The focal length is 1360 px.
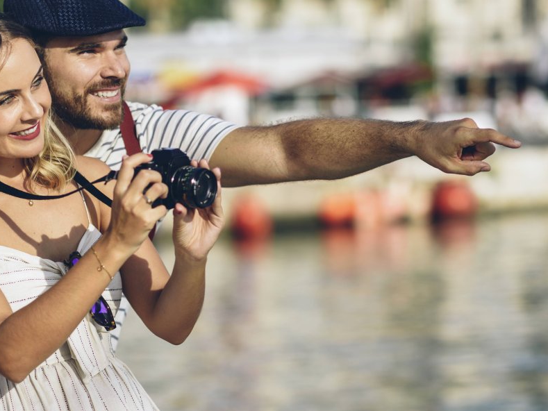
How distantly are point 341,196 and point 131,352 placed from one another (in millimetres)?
14291

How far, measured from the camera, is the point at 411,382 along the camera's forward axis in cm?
1364

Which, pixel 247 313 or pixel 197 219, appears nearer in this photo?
pixel 197 219

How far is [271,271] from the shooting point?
23.8 meters

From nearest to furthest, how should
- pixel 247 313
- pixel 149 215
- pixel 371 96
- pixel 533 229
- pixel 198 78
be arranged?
1. pixel 149 215
2. pixel 247 313
3. pixel 533 229
4. pixel 198 78
5. pixel 371 96

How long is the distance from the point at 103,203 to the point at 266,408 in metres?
9.32

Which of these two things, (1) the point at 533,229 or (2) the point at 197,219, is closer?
(2) the point at 197,219

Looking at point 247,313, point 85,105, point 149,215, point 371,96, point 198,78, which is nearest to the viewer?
point 149,215

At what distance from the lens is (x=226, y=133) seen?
4.35 metres

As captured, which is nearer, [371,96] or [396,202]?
[396,202]

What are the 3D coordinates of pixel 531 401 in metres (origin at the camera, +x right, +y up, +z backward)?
(2.37, -1.81, -12.57)

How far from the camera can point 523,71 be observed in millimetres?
67823

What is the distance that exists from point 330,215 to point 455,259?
573cm

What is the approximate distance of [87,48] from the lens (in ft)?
13.1

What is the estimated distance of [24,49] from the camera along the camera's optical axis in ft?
11.0

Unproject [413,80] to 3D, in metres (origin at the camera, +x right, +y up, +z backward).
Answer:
(5.09, 4.55, -49.92)

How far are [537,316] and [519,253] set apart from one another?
706 cm

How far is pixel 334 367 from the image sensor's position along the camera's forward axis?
14536 mm

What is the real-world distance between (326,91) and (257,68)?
118 inches

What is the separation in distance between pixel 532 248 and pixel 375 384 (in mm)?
12733

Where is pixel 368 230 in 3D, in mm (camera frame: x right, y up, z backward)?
(2040, -548, -29472)

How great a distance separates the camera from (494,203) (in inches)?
1237

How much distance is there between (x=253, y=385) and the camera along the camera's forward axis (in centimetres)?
1380
